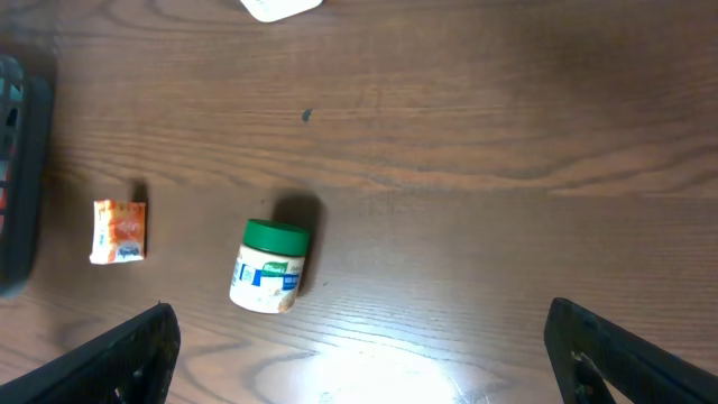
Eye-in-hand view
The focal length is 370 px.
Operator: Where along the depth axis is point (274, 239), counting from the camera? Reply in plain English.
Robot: Point (274, 239) appears at a camera distance of 35.0 centimetres.
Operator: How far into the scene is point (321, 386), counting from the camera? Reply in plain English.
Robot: From where the picture was taken, point (321, 386) is about 39.1 centimetres away.
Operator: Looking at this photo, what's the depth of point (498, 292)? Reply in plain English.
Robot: From where the picture was taken, point (498, 292) is about 34.8 centimetres away.
